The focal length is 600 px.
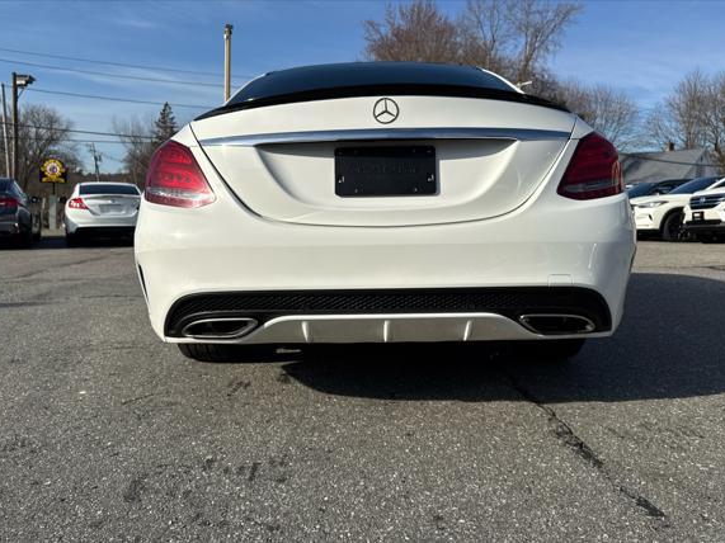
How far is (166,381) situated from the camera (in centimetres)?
298

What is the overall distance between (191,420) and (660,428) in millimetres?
1882

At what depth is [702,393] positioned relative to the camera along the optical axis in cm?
281

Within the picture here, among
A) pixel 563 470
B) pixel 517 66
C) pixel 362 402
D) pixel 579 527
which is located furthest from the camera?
pixel 517 66

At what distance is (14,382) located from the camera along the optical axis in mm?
2984

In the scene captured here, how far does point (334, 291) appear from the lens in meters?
2.18

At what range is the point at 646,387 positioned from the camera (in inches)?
113

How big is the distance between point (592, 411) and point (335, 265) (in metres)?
1.29

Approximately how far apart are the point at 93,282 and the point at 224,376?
13.3ft

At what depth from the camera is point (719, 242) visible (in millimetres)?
12611

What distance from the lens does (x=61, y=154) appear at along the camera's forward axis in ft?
213

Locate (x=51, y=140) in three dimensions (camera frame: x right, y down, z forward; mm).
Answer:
(-29974, -12661, 57653)

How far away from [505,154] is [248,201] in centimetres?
96

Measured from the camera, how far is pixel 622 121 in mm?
63445

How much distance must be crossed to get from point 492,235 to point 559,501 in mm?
905

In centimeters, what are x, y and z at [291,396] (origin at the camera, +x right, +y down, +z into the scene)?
(-32, 57, 273)

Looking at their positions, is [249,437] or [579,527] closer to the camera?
[579,527]

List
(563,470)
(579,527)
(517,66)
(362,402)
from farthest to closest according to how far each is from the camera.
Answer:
(517,66)
(362,402)
(563,470)
(579,527)

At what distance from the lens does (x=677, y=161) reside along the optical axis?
5713 cm

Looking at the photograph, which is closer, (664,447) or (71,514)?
(71,514)

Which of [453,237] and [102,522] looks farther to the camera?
[453,237]

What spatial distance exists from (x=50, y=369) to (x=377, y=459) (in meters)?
2.03

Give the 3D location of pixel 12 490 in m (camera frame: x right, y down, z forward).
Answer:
(-1.13, 0.70, 1.92)
